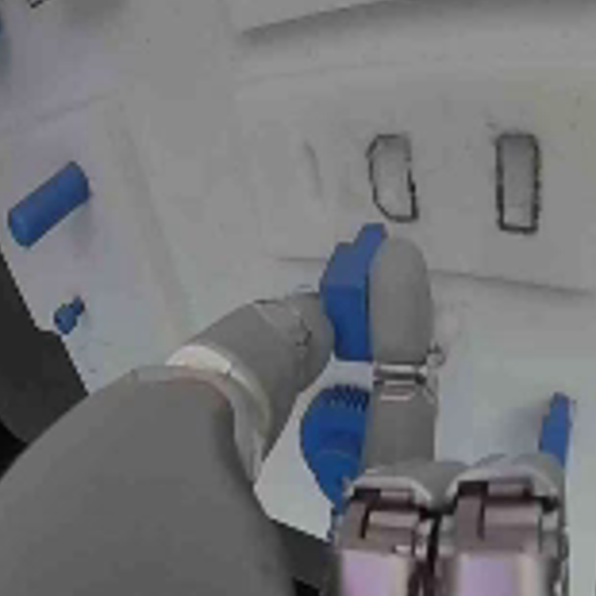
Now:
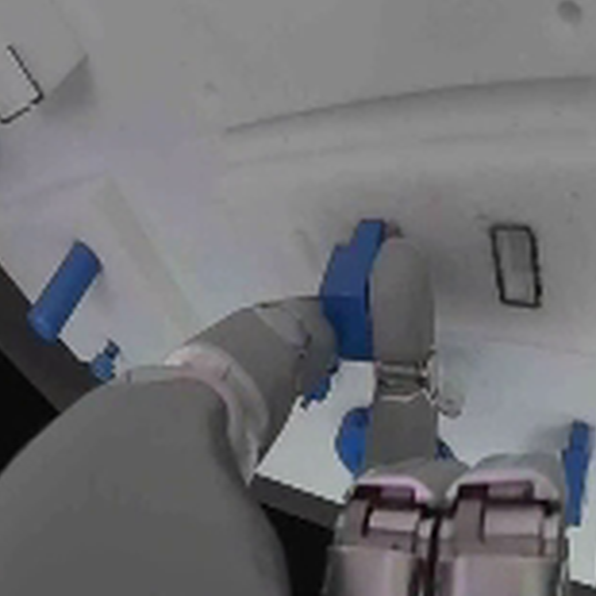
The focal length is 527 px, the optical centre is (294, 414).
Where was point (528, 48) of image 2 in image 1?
out of view
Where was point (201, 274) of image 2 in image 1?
[189, 216]
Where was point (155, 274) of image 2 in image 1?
[142, 210]
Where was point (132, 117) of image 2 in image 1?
[158, 27]
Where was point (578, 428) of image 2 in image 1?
[560, 400]
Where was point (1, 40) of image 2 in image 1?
out of view
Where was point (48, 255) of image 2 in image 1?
[33, 174]
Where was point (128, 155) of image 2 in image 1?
[144, 72]
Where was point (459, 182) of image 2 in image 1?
[472, 88]
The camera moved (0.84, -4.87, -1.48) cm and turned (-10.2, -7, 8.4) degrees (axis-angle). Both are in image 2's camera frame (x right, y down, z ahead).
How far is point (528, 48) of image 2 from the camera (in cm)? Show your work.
In image 1: out of view, so can't triangulate
Estimated depth ~ 8.3 cm
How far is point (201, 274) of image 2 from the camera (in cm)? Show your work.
In image 1: (189, 216)
Lens distortion: too large to triangulate
Estimated depth ~ 20.8 cm
